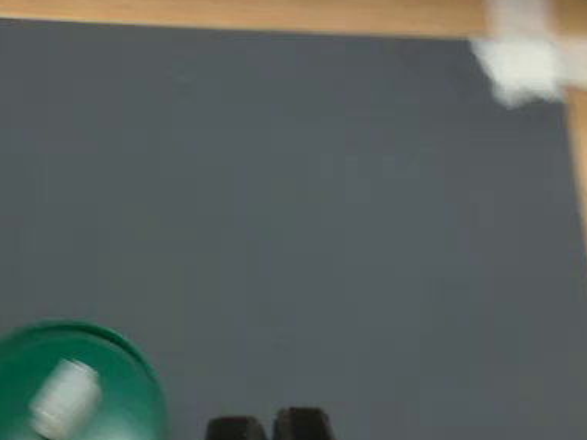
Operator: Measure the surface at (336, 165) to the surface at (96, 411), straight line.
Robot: 160 mm.
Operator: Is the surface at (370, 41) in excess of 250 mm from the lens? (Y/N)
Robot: Y.
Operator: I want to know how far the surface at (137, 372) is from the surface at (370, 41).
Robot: 215 mm.
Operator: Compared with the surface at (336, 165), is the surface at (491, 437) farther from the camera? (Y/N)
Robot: N.
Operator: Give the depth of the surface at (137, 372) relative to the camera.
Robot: 378 mm.
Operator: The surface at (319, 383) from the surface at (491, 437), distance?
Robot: 69 mm.
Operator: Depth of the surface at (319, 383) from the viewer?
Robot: 382 mm.
